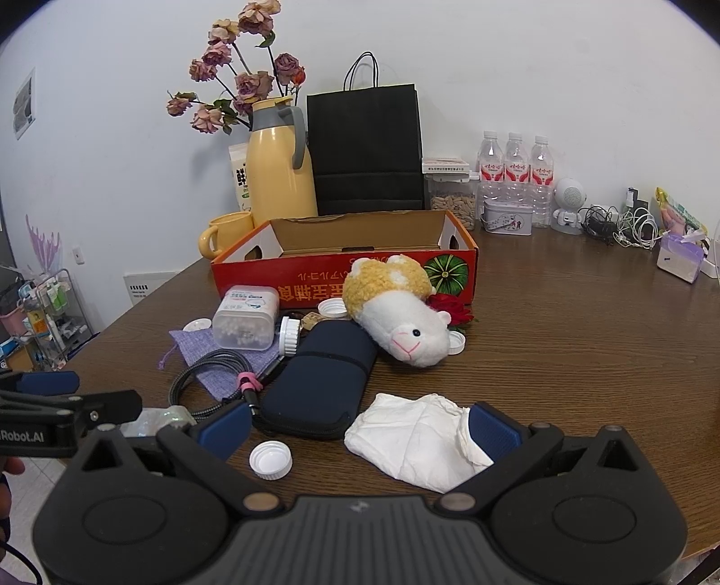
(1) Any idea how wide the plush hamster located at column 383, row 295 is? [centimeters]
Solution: 11.9 centimeters
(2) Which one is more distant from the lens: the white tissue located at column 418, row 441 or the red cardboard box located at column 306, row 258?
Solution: the red cardboard box
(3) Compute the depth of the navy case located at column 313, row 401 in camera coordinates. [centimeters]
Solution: 24.1 centimeters
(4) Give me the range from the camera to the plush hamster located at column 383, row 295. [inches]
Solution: 11.4 inches
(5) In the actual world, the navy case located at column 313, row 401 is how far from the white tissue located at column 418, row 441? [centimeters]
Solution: 8.1 centimeters
